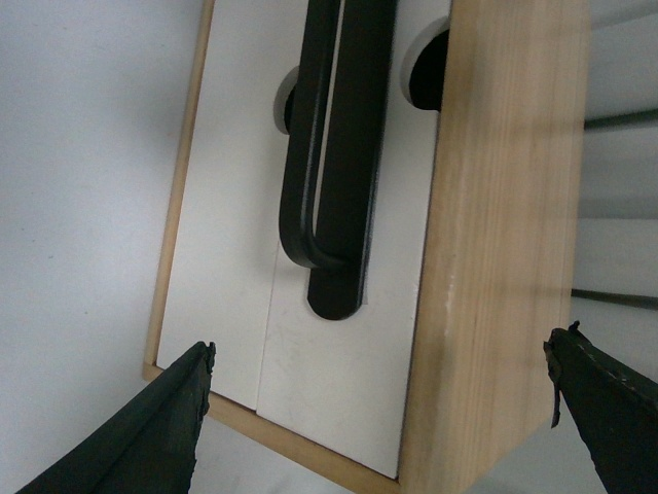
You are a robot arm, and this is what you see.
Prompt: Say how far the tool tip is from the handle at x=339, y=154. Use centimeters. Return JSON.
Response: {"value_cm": 9.2}

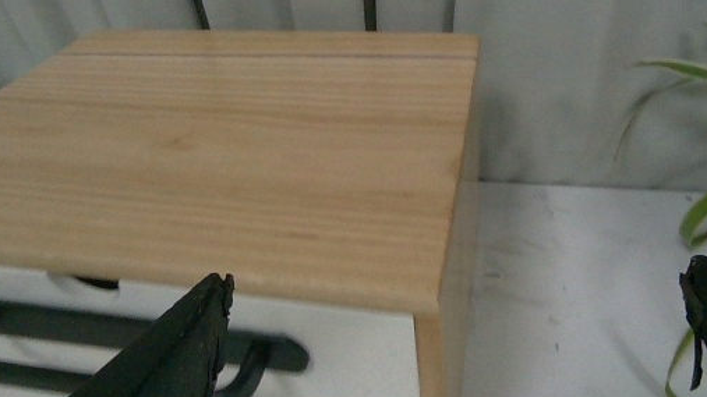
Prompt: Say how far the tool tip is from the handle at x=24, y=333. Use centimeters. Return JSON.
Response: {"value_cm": 28.5}

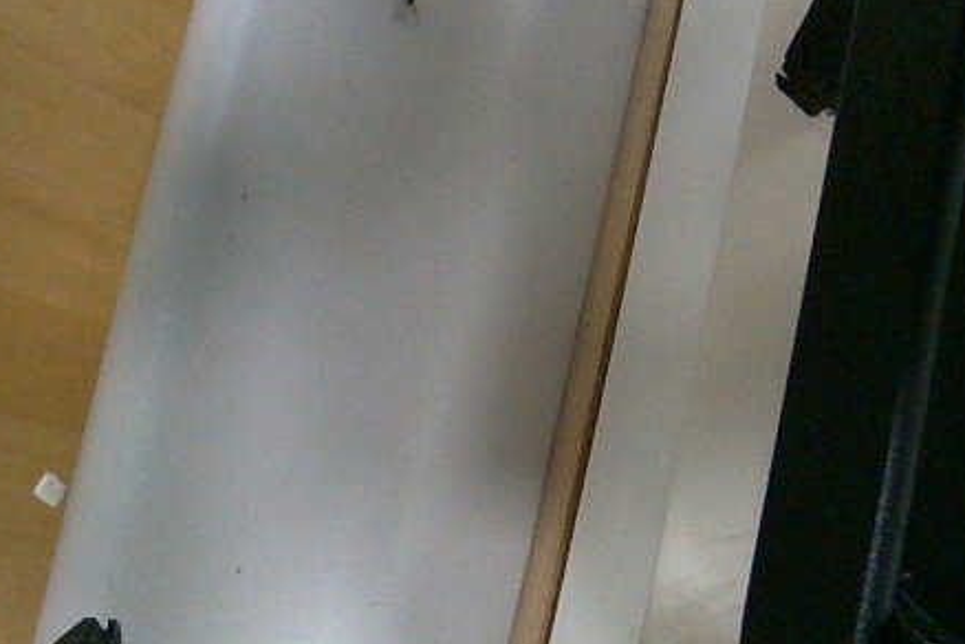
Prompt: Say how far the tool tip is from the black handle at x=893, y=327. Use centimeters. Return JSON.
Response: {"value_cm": 5.8}

